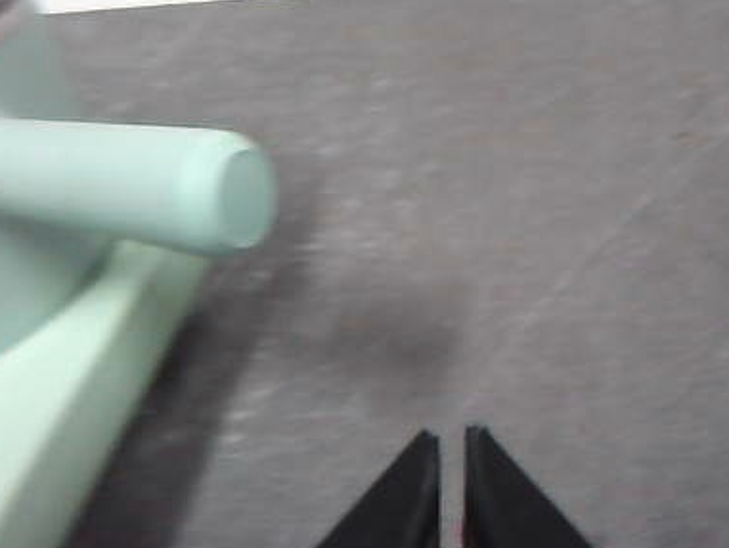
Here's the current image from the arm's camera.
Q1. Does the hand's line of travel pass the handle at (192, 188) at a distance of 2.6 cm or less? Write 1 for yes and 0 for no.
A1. 0

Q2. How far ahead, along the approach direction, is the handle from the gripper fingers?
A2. Approximately 8.4 cm.

